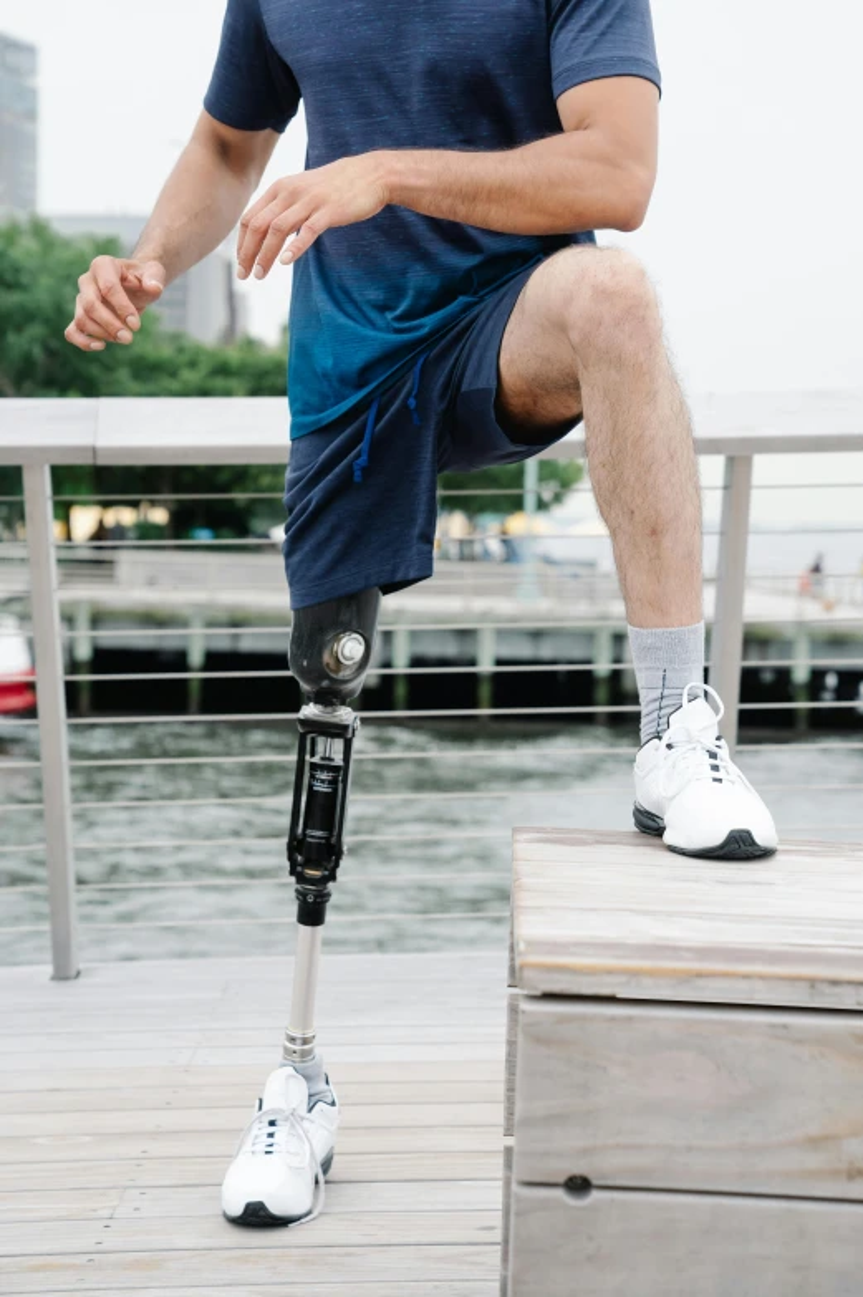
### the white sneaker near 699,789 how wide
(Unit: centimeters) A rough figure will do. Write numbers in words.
eleven centimetres

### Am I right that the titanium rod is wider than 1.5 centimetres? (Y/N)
Y

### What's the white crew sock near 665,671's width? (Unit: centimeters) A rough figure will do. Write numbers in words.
seven centimetres

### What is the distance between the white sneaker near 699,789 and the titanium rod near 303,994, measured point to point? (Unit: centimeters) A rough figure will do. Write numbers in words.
fifty-six centimetres

